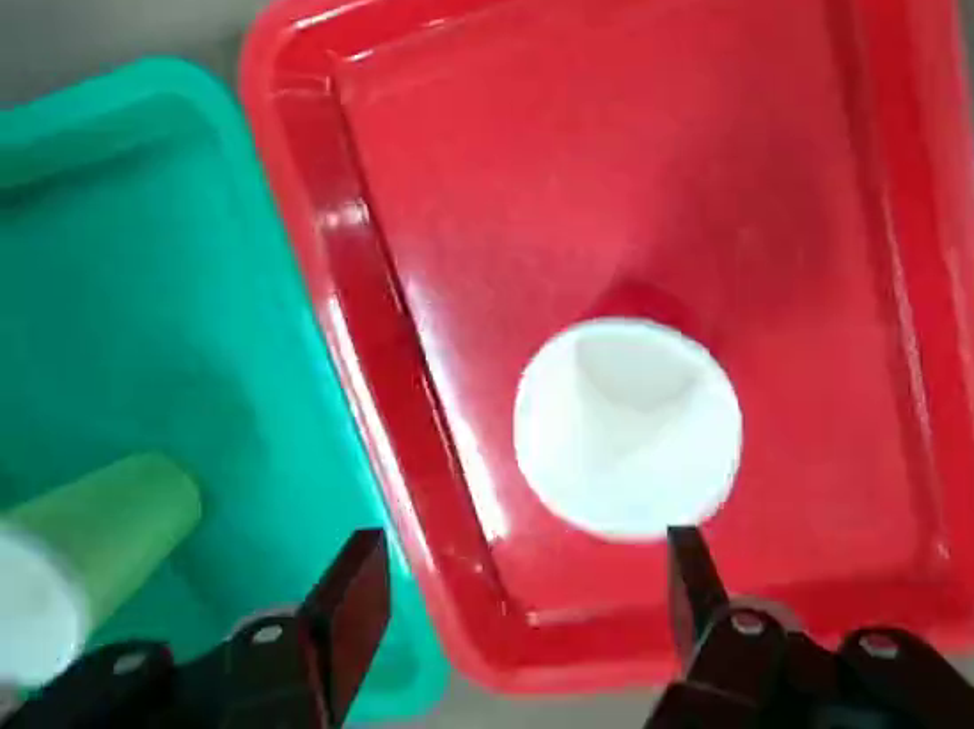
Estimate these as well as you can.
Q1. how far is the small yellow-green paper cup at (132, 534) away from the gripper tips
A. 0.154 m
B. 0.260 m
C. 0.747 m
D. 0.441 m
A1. B

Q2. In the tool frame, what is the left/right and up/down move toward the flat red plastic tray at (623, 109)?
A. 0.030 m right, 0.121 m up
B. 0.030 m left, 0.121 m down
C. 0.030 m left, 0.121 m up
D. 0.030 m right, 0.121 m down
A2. A

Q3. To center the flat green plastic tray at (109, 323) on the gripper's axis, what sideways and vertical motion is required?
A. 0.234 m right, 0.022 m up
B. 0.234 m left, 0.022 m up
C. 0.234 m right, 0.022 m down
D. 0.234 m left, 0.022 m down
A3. B

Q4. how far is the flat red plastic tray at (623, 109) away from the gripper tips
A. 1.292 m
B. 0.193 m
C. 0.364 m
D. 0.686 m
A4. B

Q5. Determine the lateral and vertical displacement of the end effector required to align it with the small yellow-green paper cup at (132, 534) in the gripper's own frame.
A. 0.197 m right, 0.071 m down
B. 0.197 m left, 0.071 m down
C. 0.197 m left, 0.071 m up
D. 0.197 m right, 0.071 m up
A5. B

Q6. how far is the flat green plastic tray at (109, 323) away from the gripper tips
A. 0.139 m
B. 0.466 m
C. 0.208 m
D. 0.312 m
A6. D

